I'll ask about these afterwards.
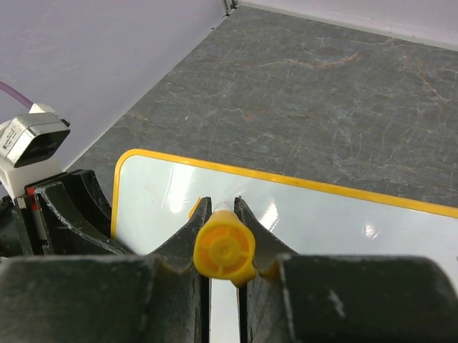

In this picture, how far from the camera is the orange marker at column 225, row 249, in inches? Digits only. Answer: 2.9
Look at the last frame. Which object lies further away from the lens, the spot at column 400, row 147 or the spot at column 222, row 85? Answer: spot at column 222, row 85
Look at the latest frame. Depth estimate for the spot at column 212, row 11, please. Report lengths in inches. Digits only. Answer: 28.7
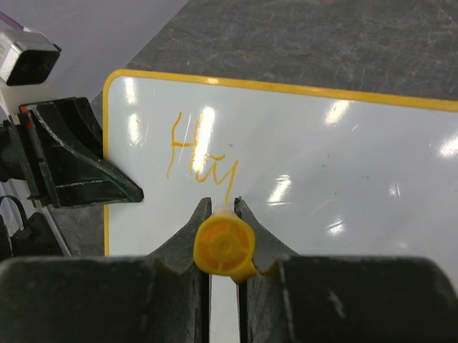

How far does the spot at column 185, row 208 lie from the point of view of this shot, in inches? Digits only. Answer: 9.8
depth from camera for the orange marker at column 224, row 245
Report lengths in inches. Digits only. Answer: 3.0
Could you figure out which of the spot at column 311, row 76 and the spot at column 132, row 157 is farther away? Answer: spot at column 311, row 76
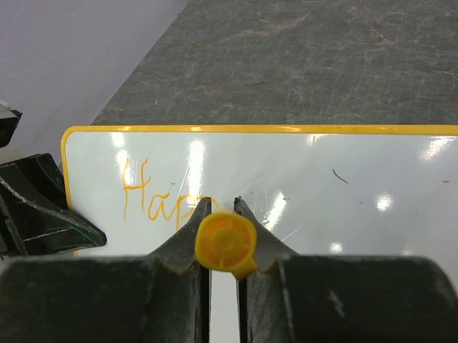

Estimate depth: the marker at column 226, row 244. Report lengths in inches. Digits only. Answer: 3.0
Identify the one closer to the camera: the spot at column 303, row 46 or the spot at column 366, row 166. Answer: spot at column 366, row 166
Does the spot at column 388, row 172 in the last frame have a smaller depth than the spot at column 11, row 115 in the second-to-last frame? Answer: yes
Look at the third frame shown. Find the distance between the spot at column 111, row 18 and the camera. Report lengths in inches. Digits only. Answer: 25.4
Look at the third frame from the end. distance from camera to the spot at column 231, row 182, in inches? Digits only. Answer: 8.5
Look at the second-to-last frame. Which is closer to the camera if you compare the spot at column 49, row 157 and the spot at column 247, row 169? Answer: spot at column 247, row 169
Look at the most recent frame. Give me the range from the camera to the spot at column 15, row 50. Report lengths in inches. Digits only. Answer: 21.4
